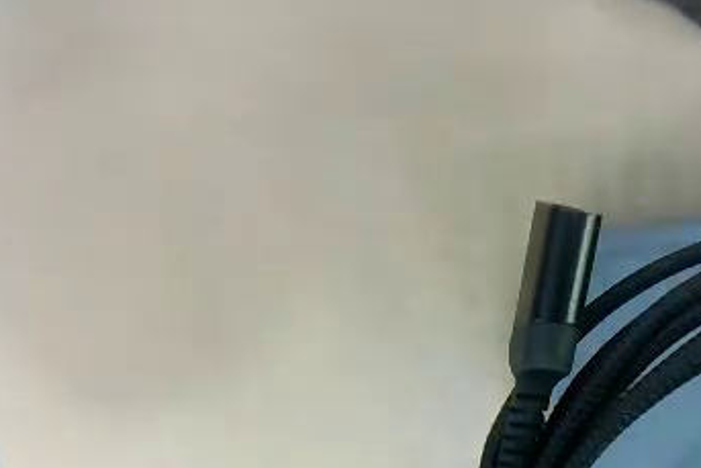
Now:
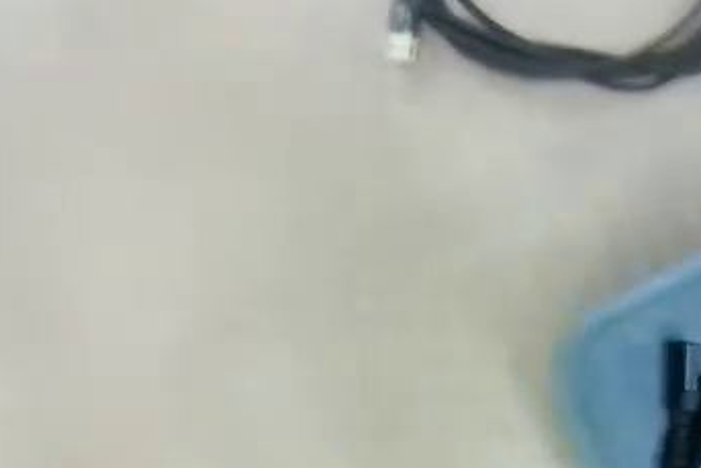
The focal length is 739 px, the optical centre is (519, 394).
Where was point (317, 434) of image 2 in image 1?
[297, 248]
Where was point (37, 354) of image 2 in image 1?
[47, 89]
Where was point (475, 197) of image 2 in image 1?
[527, 76]
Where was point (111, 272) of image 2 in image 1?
[147, 30]
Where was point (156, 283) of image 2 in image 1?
[188, 53]
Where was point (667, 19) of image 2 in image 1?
out of view
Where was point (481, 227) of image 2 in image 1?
[522, 107]
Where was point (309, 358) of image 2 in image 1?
[314, 174]
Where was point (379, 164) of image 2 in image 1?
[446, 12]
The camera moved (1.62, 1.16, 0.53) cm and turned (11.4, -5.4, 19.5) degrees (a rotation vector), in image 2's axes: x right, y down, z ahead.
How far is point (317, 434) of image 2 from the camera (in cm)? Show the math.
Match in image 1: (297, 248)
Lens distortion: too large to triangulate
Depth by eye: about 32.4 cm
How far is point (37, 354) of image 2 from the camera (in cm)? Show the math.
Match in image 1: (47, 89)
Lens distortion: too large to triangulate
Depth by eye: about 31.0 cm
